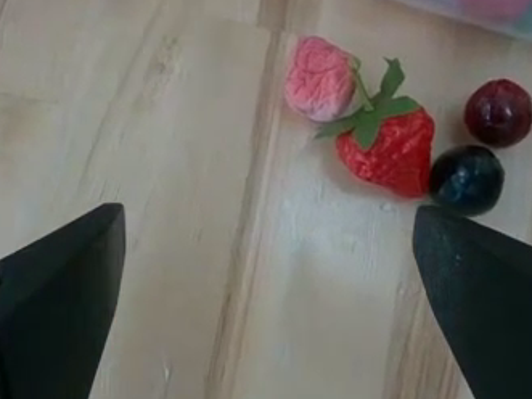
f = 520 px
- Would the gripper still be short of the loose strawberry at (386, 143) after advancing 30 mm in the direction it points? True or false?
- true
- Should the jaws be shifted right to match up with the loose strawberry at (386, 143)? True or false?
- true
